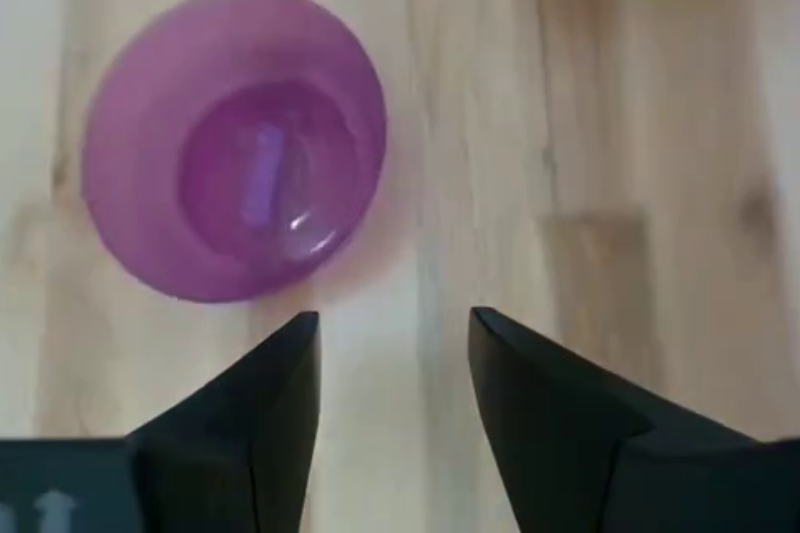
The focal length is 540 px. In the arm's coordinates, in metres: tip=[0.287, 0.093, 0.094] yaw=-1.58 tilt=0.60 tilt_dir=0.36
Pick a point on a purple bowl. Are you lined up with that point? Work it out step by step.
Purple bowl: at (241, 151)
Spot straight below the gripper: (432, 341)
Gap right in the picture ≈ -0.080 m
Gap up in the picture ≈ 0.081 m
Picture right, in the arm's axes = (cos(yaw), sin(yaw)) = (cos(-1.58), sin(-1.58)) = (-0.009, -1.000)
Picture up, in the arm's axes = (-sin(yaw), cos(yaw)) = (1.000, -0.009)
Move = gap right × picture right + gap up × picture up = -0.080 × (-0.009, -1.000) + 0.081 × (1.000, -0.009) = (0.082, 0.079) m
Goal = tip + move = (0.287, 0.093) + (0.082, 0.079) = (0.369, 0.172) m
Length of the move = √(0.082² + 0.079²) = 0.114 m
Lined up (within 0.02 m)? 0.114 ≥ 0.02, so no
